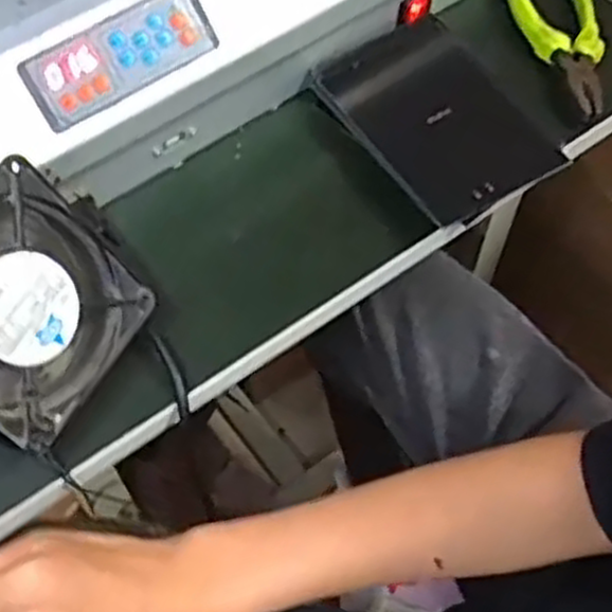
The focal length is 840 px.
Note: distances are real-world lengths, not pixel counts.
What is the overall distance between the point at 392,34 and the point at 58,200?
28.4 cm

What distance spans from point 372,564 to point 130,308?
0.675 ft

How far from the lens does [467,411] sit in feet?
2.017

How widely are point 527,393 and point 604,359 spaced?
32.3cm

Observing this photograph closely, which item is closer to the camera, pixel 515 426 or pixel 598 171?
pixel 515 426

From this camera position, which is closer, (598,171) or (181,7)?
(181,7)

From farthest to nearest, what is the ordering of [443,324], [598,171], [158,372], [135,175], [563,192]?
[598,171] > [563,192] > [443,324] > [135,175] > [158,372]

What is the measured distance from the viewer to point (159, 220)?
0.564 m

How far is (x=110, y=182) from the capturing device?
0.553 meters

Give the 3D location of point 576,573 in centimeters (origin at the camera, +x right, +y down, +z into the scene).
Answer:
(13.4, 13.3, 41.0)

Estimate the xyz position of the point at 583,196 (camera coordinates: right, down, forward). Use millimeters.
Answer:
(259, -101, 798)

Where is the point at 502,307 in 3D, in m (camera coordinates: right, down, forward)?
(0.156, 0.002, 0.671)

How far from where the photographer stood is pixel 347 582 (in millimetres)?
396

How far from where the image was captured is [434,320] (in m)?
0.650

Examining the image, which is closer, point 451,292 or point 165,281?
point 165,281

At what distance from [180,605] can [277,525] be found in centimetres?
6.0

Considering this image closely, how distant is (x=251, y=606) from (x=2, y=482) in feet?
0.572

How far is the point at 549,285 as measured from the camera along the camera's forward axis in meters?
0.862

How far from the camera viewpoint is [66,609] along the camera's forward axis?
34.3cm

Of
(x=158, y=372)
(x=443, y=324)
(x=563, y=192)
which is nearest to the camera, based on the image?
(x=158, y=372)

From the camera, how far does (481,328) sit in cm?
63.8

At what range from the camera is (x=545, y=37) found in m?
0.616

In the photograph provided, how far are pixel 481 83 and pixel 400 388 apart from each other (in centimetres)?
22.9
